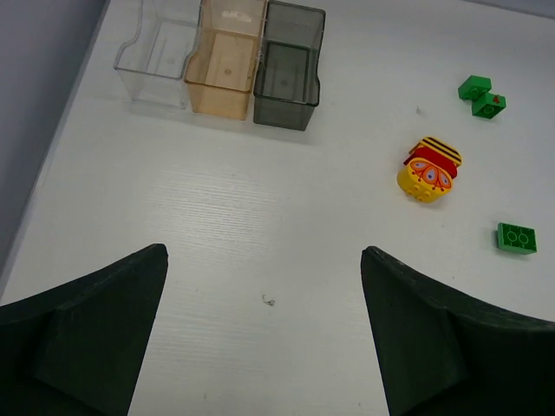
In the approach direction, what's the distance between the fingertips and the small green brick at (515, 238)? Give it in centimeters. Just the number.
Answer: 16.6
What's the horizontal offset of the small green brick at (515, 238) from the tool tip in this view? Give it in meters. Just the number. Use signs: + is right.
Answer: 0.312
